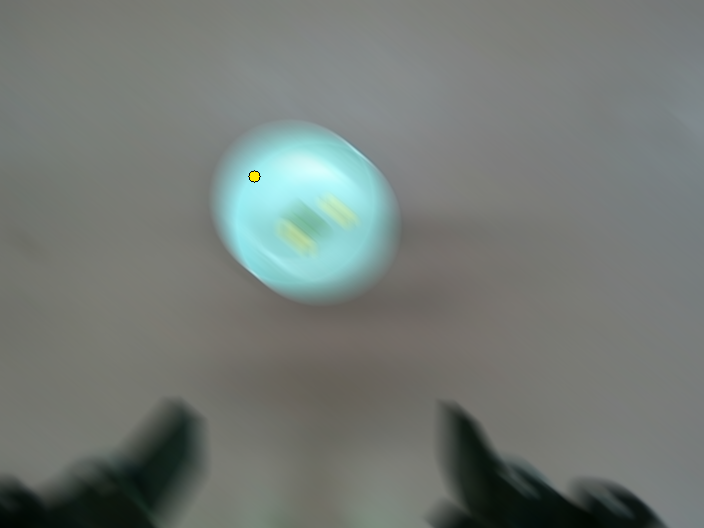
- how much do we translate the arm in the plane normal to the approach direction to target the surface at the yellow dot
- Left: 10.7 centimetres and up: 12.6 centimetres
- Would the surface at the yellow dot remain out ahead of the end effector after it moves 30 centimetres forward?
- Yes
